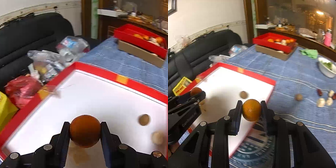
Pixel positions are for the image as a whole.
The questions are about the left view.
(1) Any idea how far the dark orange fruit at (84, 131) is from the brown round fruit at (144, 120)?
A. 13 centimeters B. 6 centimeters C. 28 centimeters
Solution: A
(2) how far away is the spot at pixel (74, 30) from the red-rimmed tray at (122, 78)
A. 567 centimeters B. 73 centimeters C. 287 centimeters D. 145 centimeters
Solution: D
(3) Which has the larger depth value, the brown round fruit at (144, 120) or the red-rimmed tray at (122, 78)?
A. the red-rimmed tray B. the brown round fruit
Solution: A
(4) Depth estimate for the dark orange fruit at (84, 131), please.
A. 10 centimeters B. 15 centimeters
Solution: A
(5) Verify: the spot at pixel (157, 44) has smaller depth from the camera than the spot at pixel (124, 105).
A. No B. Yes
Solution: A
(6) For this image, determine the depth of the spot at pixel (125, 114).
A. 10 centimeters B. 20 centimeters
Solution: B
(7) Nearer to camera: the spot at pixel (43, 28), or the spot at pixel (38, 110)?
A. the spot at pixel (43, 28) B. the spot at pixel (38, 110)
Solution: B
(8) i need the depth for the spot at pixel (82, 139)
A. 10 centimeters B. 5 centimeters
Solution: A
